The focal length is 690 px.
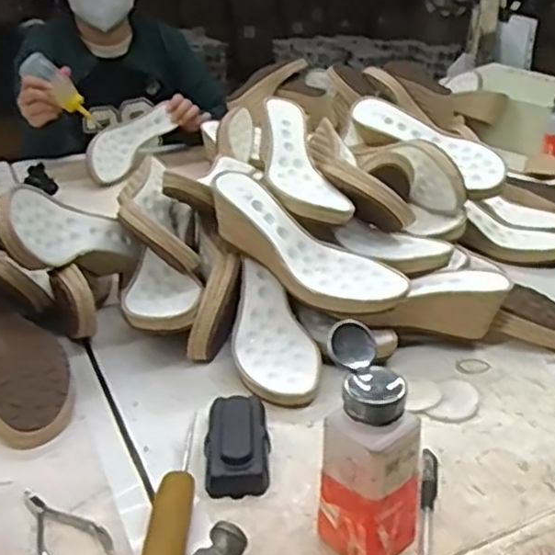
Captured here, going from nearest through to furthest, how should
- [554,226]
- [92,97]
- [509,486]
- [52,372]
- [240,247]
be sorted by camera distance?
[509,486] < [52,372] < [240,247] < [554,226] < [92,97]

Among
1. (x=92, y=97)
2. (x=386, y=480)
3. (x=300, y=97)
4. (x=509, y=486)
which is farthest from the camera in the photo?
(x=92, y=97)

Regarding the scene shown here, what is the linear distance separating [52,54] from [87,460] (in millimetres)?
1141

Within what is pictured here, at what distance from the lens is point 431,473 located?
1.815 feet

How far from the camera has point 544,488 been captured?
0.539m

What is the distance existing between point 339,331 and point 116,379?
1.024ft

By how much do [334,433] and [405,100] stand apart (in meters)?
1.033

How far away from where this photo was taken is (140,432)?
2.015 feet

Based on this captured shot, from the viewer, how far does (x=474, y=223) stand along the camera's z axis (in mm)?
962

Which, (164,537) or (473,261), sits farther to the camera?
(473,261)

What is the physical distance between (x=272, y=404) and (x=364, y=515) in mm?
198

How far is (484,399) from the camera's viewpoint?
64.1cm

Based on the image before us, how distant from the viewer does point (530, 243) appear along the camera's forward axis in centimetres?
94.4

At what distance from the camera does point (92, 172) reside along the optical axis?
1.248m

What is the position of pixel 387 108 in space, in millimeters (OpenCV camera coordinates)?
(148, -228, 914)

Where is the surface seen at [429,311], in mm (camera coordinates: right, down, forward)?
(154, 34, 689)

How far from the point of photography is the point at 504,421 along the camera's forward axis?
61.8 centimetres

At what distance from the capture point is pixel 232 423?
589 millimetres

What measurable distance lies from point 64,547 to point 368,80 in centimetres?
107.1

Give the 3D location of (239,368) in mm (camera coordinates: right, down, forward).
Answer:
(-37, 89, 677)

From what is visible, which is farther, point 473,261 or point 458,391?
point 473,261

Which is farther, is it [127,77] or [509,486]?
[127,77]

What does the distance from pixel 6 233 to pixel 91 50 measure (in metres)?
0.980
